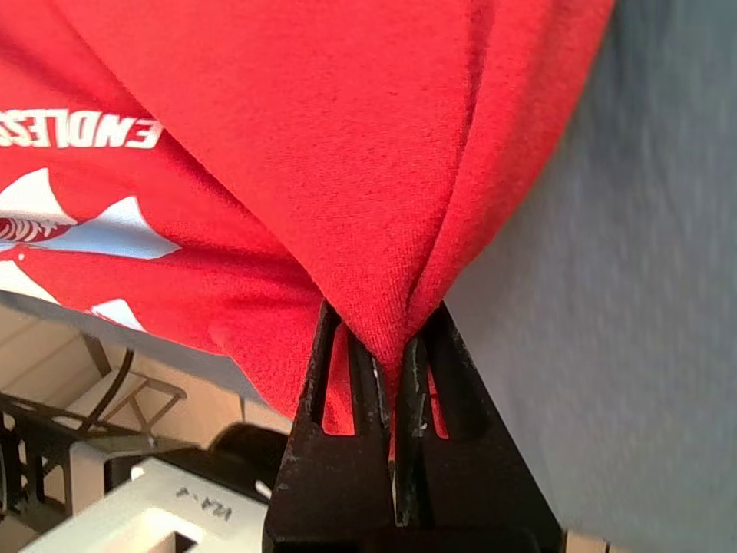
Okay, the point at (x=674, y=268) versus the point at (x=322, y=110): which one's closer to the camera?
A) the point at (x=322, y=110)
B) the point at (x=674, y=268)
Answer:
A)
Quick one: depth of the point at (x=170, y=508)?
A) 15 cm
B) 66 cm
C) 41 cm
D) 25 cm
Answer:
C)
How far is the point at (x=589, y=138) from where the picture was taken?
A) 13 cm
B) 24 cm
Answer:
A)
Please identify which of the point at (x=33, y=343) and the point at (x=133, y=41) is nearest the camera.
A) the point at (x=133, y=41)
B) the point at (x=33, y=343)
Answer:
A)
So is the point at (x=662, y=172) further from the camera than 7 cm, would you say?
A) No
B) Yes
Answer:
B)
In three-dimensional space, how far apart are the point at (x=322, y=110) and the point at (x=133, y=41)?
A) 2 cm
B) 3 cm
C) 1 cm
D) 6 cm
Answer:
D)
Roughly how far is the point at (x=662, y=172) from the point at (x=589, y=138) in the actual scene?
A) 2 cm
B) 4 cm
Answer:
A)
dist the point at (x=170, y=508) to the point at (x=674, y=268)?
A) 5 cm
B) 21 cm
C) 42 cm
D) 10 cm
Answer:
C)
